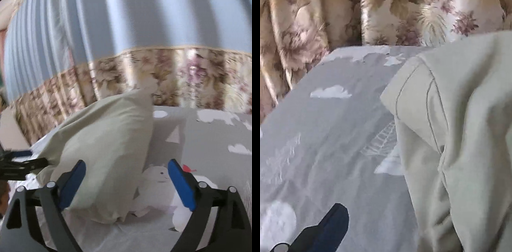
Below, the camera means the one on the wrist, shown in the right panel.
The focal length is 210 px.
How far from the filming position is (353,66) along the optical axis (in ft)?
1.360

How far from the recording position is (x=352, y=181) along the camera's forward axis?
0.692 feet

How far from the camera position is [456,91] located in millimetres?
155

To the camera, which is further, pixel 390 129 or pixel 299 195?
pixel 390 129

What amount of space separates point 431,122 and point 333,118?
0.561ft

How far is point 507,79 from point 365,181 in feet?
0.542

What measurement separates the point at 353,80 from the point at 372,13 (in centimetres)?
21.4

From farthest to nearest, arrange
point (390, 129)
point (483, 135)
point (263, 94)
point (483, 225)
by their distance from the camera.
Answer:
point (263, 94) > point (390, 129) > point (483, 135) > point (483, 225)

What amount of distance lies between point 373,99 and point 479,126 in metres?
0.205

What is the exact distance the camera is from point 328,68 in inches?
16.81

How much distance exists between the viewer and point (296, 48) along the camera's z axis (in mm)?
516

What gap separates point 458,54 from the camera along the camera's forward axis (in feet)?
0.607

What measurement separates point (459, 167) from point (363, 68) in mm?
317

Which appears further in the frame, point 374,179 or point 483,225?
point 374,179

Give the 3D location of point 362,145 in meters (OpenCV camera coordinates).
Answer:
(-0.027, 0.022, 0.247)

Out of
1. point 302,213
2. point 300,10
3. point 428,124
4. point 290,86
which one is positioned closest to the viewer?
point 428,124

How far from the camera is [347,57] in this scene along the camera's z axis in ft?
1.494

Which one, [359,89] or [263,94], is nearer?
[359,89]

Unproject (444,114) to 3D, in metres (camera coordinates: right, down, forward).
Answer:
(0.043, -0.008, 0.151)

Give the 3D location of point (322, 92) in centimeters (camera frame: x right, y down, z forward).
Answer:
(-11.0, -5.8, 35.3)

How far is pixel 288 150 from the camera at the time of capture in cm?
25.7

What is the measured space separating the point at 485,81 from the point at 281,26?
531 mm

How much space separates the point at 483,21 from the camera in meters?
0.402
